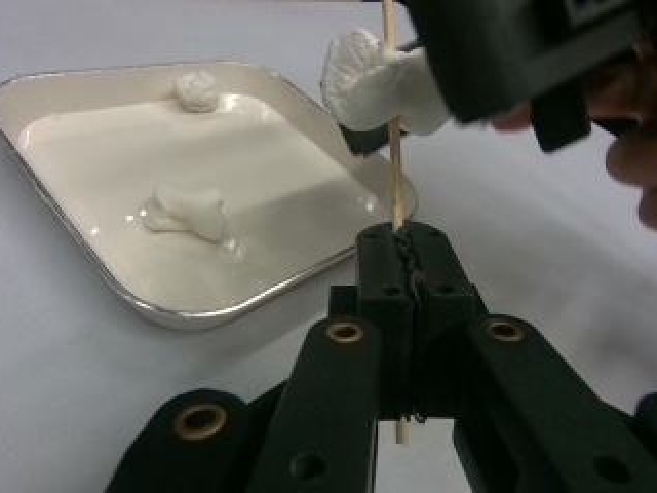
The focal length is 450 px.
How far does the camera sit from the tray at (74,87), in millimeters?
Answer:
215
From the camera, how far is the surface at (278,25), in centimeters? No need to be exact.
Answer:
38
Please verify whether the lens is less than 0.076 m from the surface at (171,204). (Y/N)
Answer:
N
